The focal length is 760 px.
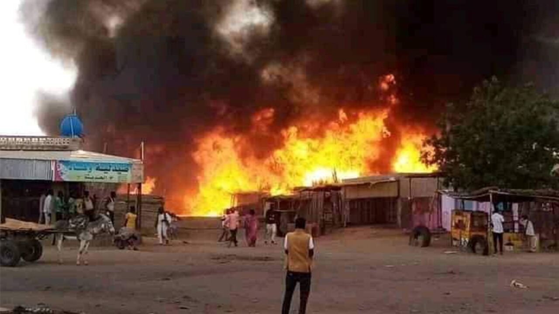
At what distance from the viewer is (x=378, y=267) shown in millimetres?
18906

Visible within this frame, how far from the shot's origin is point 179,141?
50.5 m

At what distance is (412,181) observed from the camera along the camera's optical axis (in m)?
36.8

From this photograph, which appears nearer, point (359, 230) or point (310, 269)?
point (310, 269)

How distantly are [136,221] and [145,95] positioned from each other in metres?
23.1

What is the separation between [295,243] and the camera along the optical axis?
33.8 feet

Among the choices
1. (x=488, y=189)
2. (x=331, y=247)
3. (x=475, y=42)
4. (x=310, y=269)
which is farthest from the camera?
(x=475, y=42)

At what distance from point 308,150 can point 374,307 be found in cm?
3657

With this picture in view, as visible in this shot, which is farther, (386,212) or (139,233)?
(386,212)

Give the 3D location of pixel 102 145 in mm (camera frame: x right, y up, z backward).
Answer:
(-11587, 786, -49438)

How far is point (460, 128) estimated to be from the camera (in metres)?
28.9

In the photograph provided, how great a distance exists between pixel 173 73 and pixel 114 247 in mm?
27481

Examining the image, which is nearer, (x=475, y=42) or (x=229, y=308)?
(x=229, y=308)

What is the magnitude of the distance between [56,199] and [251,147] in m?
24.0

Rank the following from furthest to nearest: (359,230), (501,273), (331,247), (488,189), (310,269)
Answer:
(359,230), (331,247), (488,189), (501,273), (310,269)

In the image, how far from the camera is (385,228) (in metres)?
36.4

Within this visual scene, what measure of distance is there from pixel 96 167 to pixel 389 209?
17.0 metres

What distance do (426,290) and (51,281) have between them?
7066 mm

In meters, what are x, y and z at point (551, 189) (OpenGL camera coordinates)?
(10.05, -1.20, -27.89)

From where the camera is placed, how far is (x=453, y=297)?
1307 centimetres

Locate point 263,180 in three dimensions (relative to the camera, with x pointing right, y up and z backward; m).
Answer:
(-1.05, -1.50, -48.53)

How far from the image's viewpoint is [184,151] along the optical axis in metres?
50.4

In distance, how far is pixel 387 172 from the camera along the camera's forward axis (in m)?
46.5
